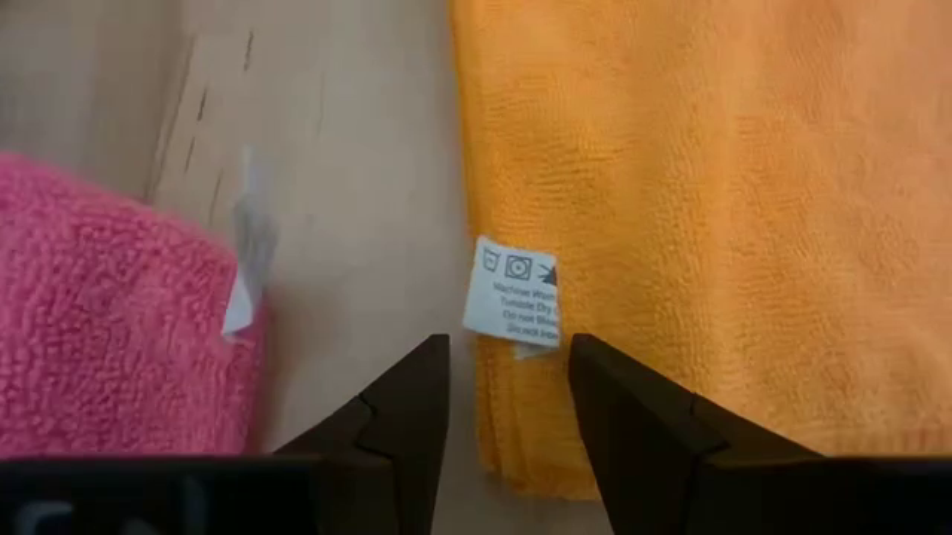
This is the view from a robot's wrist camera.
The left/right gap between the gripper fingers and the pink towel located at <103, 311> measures 7.9 cm left.
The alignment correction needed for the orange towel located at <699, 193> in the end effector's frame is 4.6 cm right and 3.2 cm up.
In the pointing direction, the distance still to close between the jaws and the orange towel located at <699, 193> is 2.4 cm.
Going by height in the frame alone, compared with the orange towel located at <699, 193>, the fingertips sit lower.
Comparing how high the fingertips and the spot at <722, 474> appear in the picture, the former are higher.
